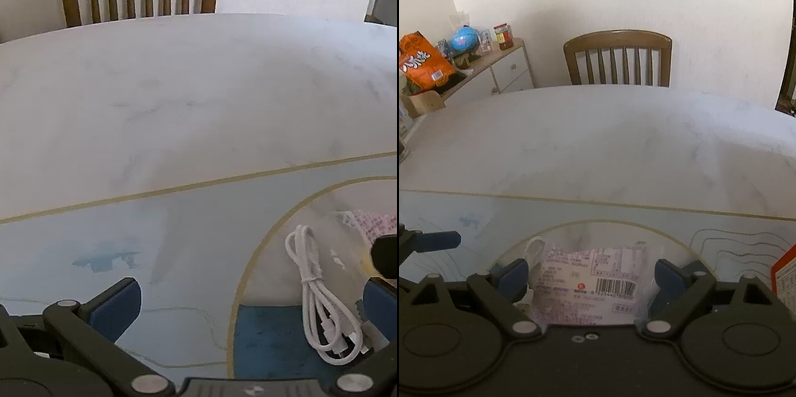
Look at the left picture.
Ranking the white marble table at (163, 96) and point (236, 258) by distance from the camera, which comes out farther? The white marble table at (163, 96) is the more distant one.
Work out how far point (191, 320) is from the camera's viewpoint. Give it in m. Roughly 0.163m.
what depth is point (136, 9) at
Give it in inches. Somewhere near 36.9in.
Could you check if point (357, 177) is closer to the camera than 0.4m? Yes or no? yes
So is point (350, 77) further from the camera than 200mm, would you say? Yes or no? yes
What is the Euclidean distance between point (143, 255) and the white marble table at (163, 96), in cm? My estimate is 15.5cm.
